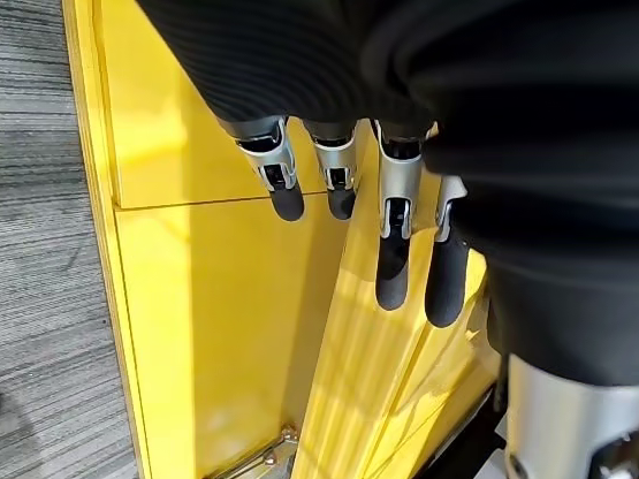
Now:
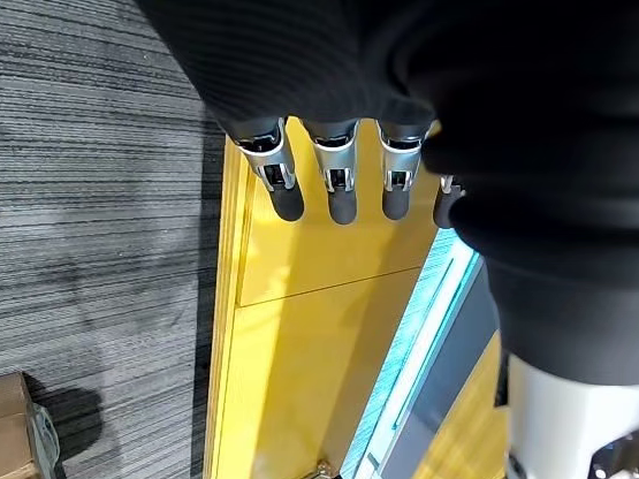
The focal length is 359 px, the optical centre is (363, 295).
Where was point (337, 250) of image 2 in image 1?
hidden
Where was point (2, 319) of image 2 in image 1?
out of view
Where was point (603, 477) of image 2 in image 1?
on the gripper
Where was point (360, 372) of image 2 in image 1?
[317, 319]
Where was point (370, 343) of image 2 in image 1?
[323, 283]
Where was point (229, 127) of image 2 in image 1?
on the gripper
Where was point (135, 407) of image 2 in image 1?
[40, 374]
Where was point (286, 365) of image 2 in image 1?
[214, 303]
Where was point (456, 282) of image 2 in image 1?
hidden
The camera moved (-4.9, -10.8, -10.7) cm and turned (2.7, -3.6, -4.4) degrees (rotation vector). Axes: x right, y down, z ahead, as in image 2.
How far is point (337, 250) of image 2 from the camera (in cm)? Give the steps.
In image 1: hidden, so can't triangulate
Estimated depth ≈ 58.2 cm
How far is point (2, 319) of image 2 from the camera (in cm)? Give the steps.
In image 1: out of view, so can't triangulate
Estimated depth ≈ 51.0 cm
